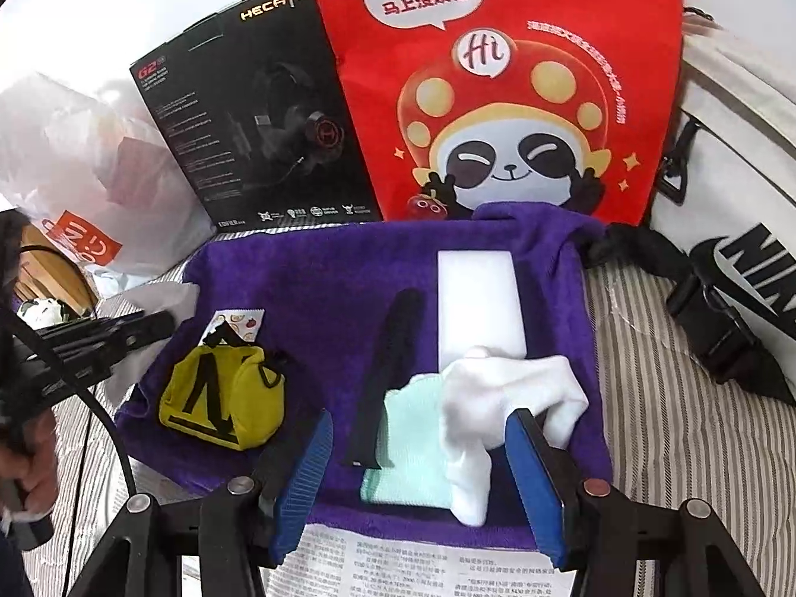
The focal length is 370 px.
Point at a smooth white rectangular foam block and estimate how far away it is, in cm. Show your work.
Position in the image: (480, 297)
Edge pixels: (438, 310), (521, 307)
Apparent size = √((521 − 438)² + (310 − 307)²) = 83 px
True size ≈ 5.0 cm
Depth = focal length × true size ÷ apparent size = 370 × 5.0 ÷ 83 = 22.3 cm
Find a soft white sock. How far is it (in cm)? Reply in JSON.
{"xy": [506, 393], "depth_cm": 16.0}
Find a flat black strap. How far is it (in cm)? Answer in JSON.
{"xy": [381, 375], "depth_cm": 22.9}
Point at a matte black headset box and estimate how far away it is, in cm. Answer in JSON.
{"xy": [257, 120], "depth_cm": 25.3}
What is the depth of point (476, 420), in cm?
15.6
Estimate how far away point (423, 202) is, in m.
0.287
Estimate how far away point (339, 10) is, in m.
0.170
